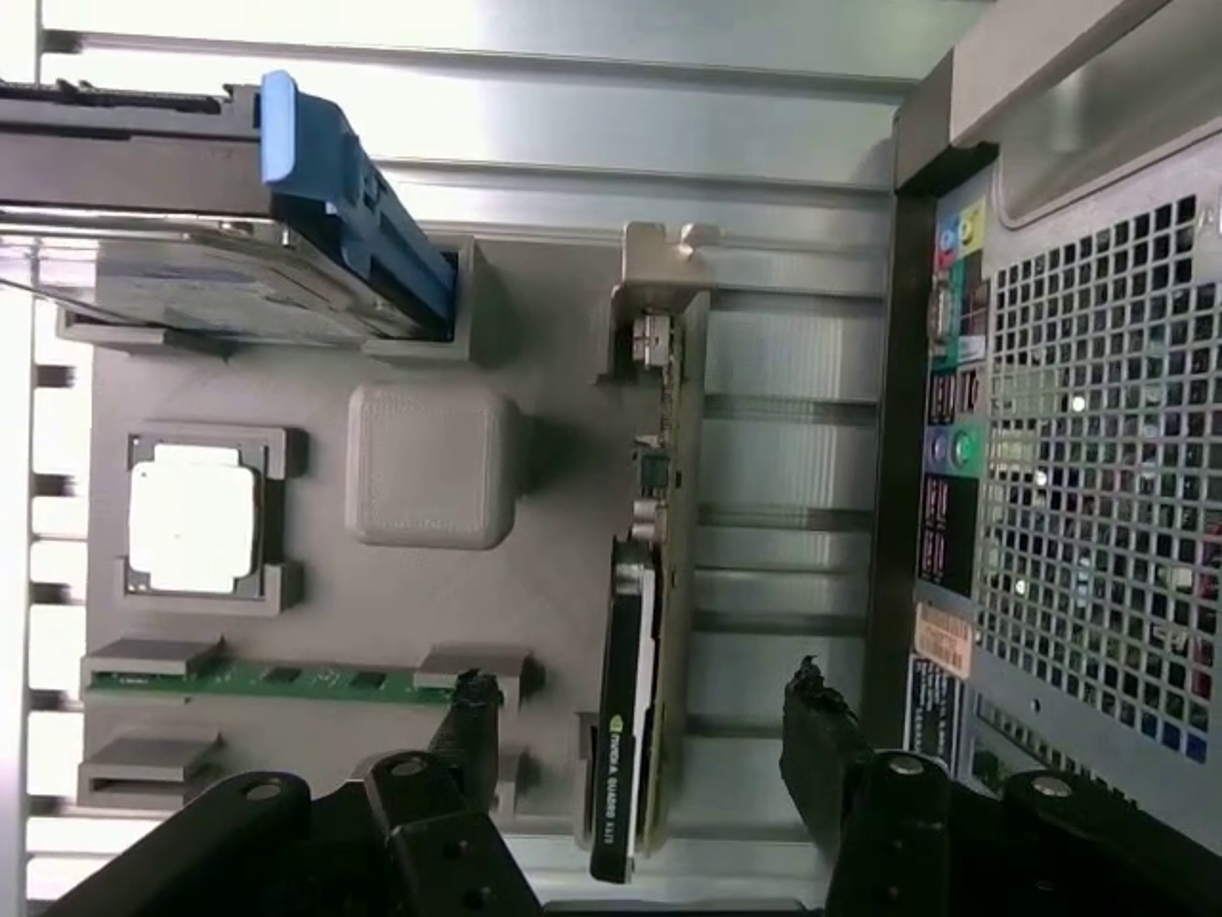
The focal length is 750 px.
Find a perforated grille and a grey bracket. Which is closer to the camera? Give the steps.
Perforated grille: at (1100, 545), depth ≈ 17.0 cm
Grey bracket: at (159, 768), depth ≈ 24.7 cm
Depths: 17.0 < 24.7
Closer: perforated grille
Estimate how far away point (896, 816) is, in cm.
8.8
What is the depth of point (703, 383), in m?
0.272
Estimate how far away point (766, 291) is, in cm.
27.6
